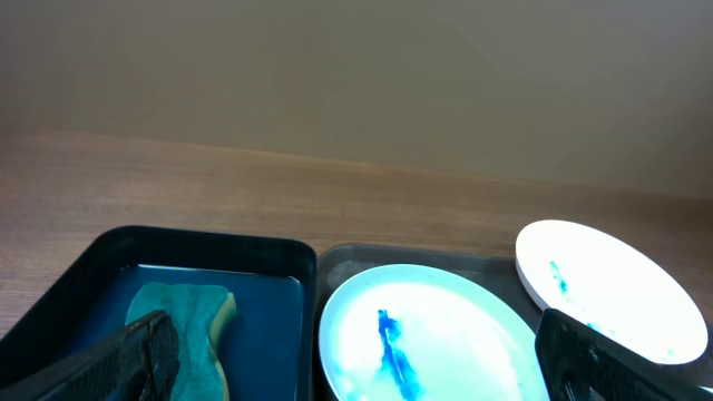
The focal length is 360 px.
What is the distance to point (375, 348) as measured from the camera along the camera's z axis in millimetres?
296

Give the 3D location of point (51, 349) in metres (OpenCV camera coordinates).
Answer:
(-0.212, 0.102, 0.248)

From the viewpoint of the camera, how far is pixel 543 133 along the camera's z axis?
630 mm

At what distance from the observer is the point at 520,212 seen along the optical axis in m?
0.558

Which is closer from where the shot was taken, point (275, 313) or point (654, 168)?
point (275, 313)

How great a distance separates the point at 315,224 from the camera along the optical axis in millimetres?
444

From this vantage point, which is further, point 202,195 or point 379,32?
point 379,32

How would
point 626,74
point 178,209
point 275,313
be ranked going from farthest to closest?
1. point 626,74
2. point 178,209
3. point 275,313

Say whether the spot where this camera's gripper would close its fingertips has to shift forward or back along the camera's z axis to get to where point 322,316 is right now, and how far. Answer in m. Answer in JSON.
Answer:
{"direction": "forward", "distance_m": 0.193}

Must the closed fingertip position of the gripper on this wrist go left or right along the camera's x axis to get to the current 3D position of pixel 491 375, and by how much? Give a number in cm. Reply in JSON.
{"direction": "right", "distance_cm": 10.9}

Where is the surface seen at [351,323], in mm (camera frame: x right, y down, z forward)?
(-5, 105, 312)

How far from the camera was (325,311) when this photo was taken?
0.296 metres

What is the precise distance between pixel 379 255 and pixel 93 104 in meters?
0.487

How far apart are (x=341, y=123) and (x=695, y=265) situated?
21.71 inches

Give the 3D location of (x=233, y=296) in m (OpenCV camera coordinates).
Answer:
(-0.100, 0.077, 0.292)

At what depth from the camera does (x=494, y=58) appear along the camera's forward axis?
1.822ft

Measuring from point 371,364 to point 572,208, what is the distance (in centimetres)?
48.6

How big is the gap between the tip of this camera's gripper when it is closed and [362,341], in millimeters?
220

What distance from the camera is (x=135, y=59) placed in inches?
20.03

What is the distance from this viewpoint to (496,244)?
468 millimetres

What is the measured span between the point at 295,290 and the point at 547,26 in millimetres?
526

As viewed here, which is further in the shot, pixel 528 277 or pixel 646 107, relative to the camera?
pixel 646 107

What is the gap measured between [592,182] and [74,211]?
32.43 inches

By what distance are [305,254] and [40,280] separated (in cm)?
22.6

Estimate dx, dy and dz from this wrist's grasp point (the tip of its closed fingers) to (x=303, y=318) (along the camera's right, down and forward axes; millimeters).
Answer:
(-45, 66, 214)

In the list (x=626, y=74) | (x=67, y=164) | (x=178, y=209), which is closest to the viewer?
(x=178, y=209)

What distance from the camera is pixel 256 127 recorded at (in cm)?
57.8
